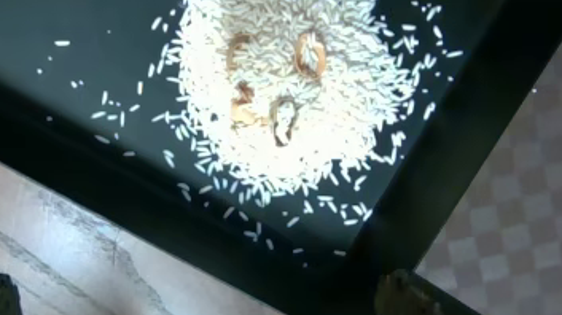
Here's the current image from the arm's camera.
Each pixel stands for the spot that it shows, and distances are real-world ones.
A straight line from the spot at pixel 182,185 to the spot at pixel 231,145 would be 3.0cm long.
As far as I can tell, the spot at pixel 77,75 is 22.6cm from the camera.
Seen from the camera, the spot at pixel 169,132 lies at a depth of 23.6cm.
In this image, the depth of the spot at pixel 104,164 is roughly 23.5cm.
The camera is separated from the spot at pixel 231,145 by 24.0cm.
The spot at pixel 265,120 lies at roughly 23.4cm from the camera.
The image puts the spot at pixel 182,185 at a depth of 24.3cm.
